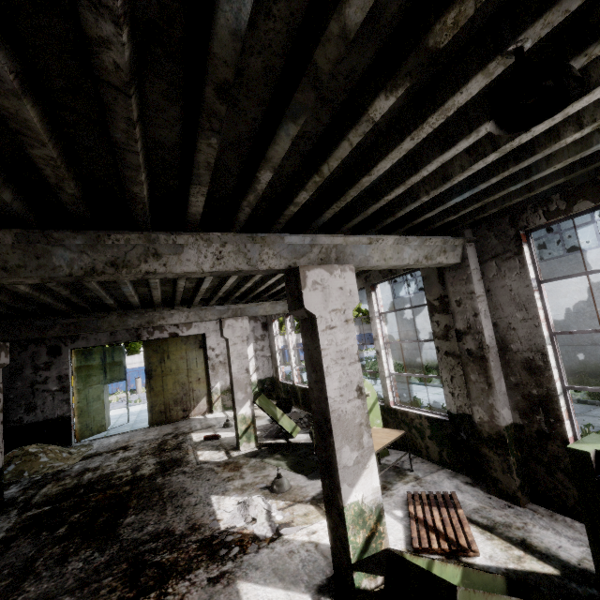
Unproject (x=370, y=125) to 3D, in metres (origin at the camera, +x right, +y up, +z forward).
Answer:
(0.52, 1.28, 2.19)

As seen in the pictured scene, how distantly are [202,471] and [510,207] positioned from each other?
8.79 m

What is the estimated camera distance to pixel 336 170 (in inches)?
120

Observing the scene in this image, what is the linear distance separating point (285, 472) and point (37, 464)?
8.53m

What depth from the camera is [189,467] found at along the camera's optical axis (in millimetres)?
8109

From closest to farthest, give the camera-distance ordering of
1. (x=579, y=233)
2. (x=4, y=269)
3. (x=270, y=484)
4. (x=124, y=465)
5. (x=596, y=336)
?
1. (x=4, y=269)
2. (x=270, y=484)
3. (x=124, y=465)
4. (x=596, y=336)
5. (x=579, y=233)

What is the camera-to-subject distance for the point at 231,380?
929 cm

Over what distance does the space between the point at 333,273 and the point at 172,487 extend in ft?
21.6

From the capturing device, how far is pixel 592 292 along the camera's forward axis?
37.9ft

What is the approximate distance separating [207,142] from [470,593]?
3.78m

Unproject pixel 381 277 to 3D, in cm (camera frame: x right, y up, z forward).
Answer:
(203, 55, 753)

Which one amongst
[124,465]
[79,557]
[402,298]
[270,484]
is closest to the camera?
[79,557]

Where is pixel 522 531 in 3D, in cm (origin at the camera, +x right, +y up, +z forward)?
(307, -319, 414)

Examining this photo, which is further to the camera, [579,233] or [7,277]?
[579,233]

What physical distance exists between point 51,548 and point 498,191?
9.07 meters

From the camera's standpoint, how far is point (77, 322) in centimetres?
776

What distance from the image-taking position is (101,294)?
6.35 meters

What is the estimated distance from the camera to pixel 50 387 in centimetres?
1216

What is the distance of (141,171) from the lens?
2.36 metres

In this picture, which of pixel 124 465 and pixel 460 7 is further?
pixel 124 465

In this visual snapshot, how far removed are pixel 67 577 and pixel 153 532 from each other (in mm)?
1211

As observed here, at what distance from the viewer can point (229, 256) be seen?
3.53m

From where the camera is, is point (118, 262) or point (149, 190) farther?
point (118, 262)
